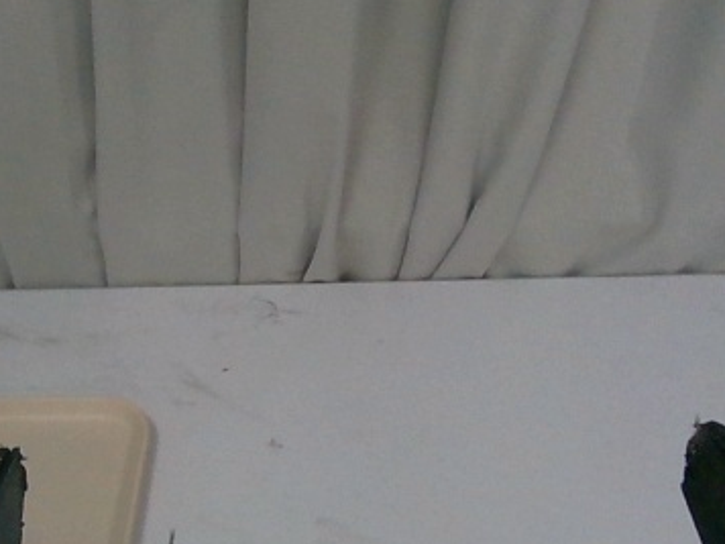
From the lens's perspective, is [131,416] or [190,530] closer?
[190,530]

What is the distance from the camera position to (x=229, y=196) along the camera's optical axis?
1.864 ft

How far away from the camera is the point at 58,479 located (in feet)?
1.443

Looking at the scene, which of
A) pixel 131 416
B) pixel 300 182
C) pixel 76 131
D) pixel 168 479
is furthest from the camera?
pixel 300 182

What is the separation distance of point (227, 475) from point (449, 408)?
0.150m

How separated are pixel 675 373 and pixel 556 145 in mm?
174

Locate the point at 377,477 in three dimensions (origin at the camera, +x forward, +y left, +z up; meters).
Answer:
(0.468, -0.008, -0.117)

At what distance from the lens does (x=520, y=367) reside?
56.5 cm

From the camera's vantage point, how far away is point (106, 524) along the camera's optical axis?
41.6cm

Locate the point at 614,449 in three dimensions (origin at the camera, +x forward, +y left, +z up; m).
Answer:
(0.505, -0.148, -0.106)

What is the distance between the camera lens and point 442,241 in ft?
2.039

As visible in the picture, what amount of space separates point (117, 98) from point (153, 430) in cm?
21.2

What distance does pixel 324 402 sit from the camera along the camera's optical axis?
1.702ft

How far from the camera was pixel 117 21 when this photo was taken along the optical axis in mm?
475

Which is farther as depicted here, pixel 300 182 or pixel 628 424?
pixel 300 182

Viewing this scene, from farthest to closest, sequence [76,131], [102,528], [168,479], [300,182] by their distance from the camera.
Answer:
[300,182]
[76,131]
[168,479]
[102,528]

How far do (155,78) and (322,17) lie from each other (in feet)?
0.374

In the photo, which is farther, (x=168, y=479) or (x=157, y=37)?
(x=157, y=37)

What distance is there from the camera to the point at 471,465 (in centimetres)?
48.2

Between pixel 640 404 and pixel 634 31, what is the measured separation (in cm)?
24.0

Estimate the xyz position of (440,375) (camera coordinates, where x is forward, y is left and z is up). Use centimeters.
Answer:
(55.2, -5.1, -6.9)

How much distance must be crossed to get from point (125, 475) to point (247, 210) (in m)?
0.212

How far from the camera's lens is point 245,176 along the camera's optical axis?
0.556m
